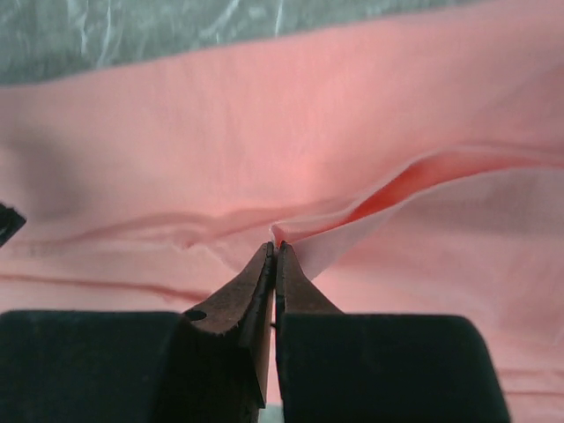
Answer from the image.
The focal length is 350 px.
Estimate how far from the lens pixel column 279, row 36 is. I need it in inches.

7.0

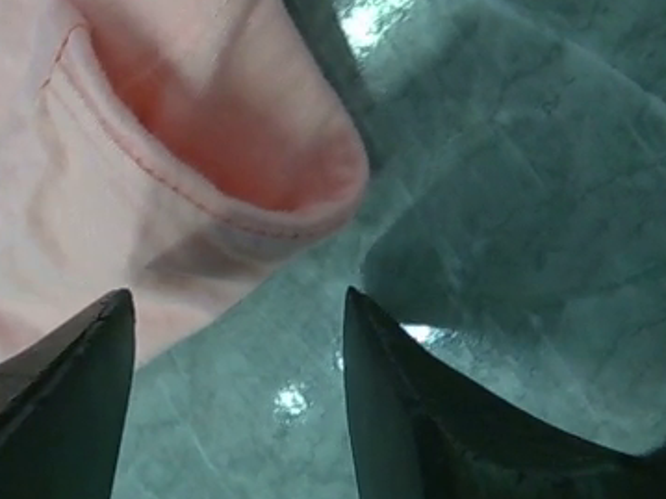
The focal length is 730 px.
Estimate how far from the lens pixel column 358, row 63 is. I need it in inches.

5.1

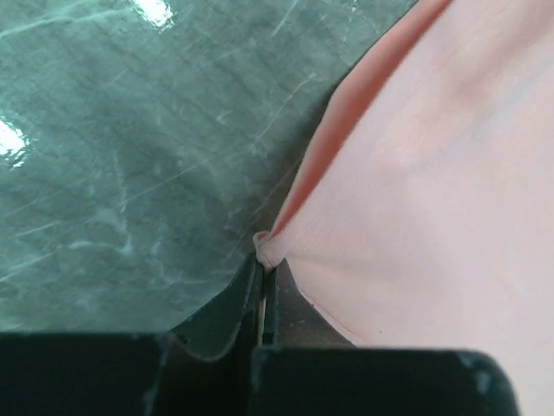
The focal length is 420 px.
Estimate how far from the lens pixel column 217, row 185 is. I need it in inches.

7.4

